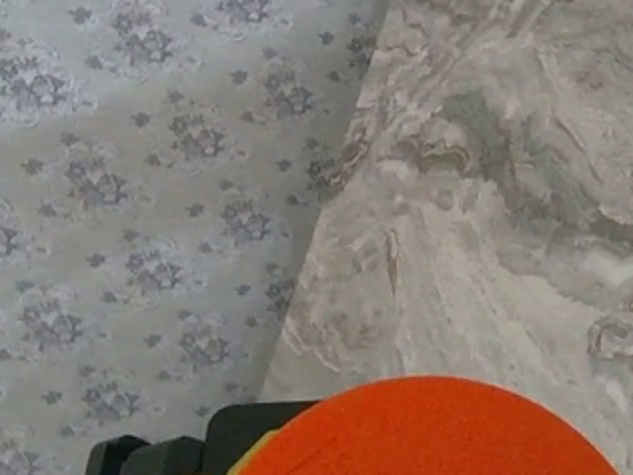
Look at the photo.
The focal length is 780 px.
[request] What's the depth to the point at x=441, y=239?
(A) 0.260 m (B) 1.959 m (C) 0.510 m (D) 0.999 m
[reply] C
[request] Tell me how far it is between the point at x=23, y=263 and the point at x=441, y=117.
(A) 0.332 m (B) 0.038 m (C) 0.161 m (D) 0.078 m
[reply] A
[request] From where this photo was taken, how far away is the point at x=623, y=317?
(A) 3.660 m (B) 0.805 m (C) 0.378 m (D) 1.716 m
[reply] C
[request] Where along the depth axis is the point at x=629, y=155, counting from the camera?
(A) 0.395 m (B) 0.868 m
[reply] A
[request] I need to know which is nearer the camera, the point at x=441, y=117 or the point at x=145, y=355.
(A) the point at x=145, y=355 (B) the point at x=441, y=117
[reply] B
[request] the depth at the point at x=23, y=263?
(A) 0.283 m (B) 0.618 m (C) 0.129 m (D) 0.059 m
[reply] B
